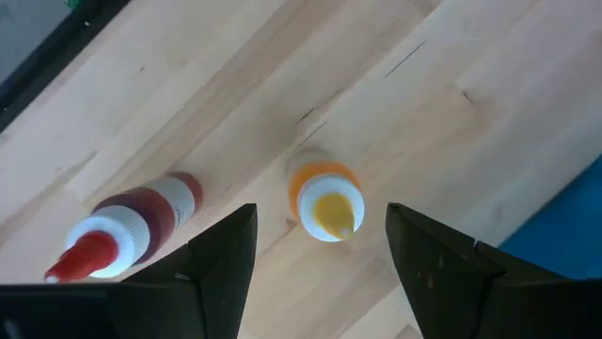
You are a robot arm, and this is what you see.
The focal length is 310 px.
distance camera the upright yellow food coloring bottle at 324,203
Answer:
about 12.0 cm
